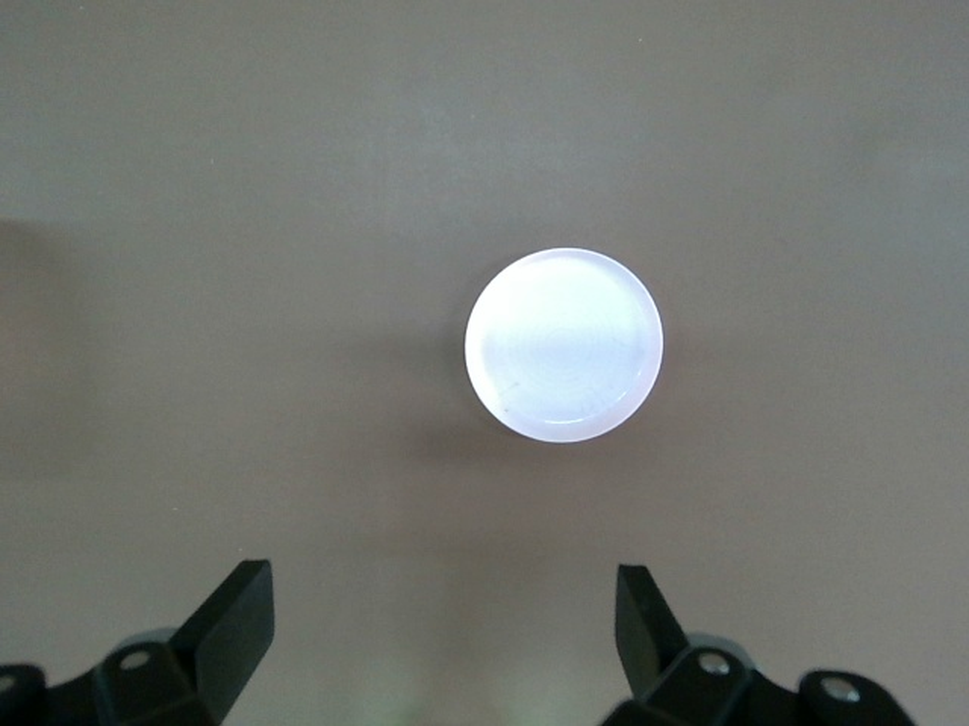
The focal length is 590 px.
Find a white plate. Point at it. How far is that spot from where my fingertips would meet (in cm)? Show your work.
Where the fingertips would meet: at (449, 578), depth ≈ 16.4 cm
White plate: at (563, 341), depth ≈ 55.8 cm
Forward = object depth - fingertip depth = 55.8 - 16.4 = 39.4 cm
Right of the fingertips ≈ 8.3 cm
Down from the fingertips ≈ -8.3 cm
Distance = sqrt(forward^2 + right^2 + down^2) = sqrt(39.4^2 + 8.3^2 + (-8.3)^2) = 41.1 cm
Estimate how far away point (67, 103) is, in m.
0.524
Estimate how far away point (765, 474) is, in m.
0.592
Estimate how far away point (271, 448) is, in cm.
58.7
